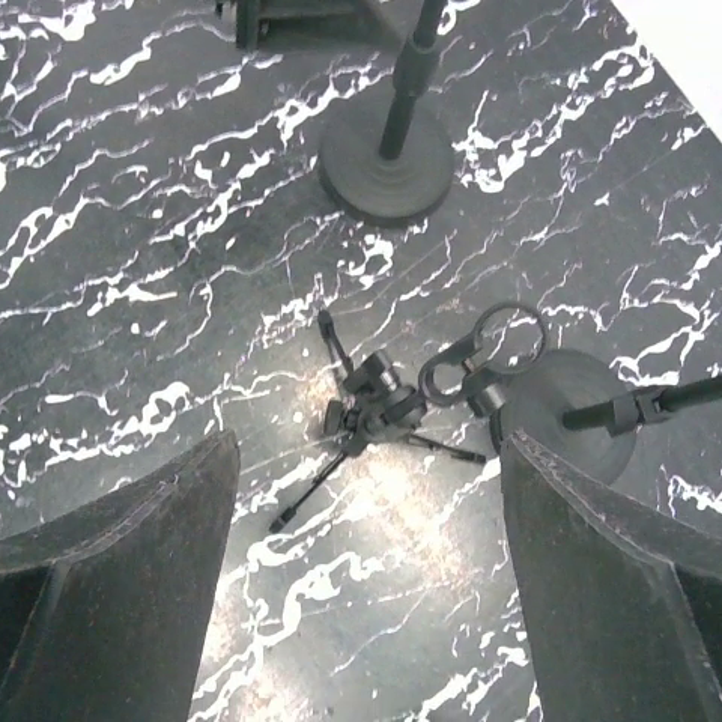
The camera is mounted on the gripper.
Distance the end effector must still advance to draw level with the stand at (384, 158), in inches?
Estimated 13.4 in.

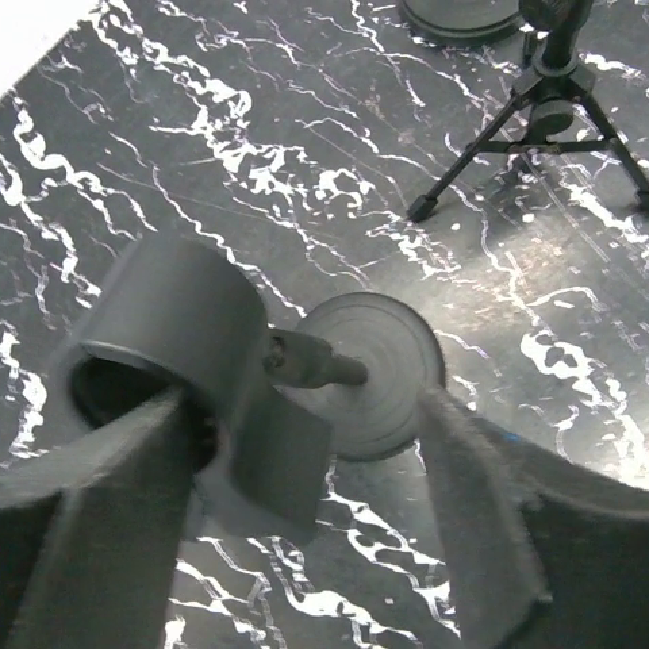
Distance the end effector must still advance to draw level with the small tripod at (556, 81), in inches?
Estimated 8.0 in.

